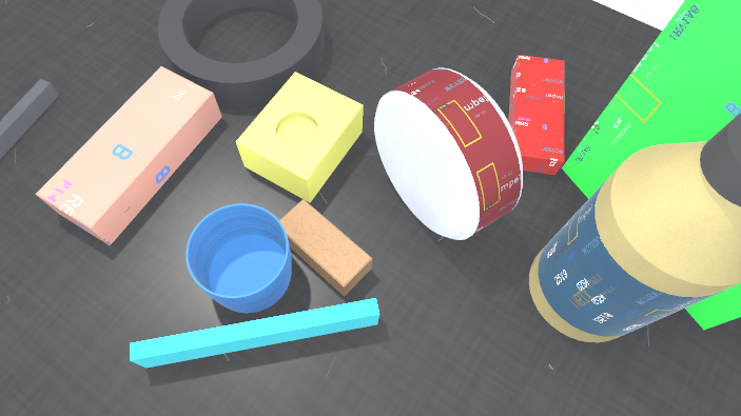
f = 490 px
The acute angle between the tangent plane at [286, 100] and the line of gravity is 90 degrees.
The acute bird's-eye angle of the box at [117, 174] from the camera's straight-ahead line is 26 degrees.
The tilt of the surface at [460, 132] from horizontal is 14 degrees.
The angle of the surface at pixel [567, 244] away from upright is 0 degrees.
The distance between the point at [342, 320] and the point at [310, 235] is 0.051 m.
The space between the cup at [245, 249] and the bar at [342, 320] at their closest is 0.008 m.
